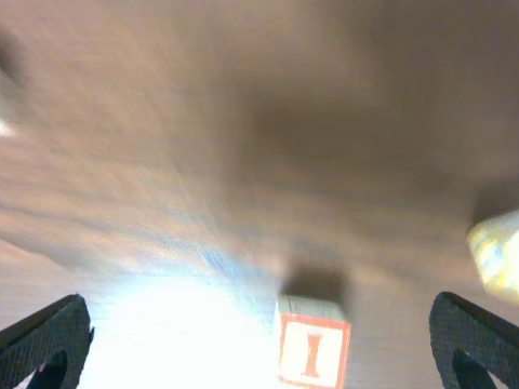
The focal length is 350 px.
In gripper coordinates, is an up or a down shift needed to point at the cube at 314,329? down
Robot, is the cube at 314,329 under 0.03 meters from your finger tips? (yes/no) no
